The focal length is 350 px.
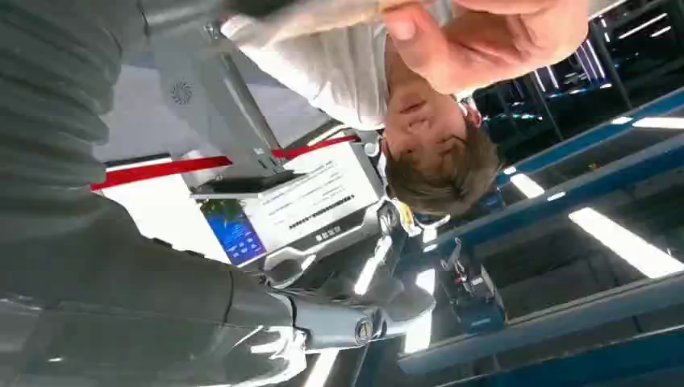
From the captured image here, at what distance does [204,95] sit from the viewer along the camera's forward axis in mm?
1354

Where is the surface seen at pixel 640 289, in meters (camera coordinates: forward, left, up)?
(1.851, -1.599, -0.498)

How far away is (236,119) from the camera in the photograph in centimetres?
142.2

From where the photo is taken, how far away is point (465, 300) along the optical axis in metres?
2.140

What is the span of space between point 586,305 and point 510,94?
173.19 inches

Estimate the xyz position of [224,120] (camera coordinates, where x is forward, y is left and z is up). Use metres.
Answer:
(1.373, 0.464, 0.299)

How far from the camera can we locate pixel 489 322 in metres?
2.014

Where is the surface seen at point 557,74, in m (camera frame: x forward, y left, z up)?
(5.106, -3.179, 1.799)

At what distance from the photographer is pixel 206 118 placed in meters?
1.384

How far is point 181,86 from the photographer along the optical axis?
1364 millimetres

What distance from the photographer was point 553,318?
201.1 cm

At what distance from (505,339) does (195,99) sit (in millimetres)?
2168

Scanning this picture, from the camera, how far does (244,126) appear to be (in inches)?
56.64

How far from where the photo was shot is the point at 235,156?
1406 mm
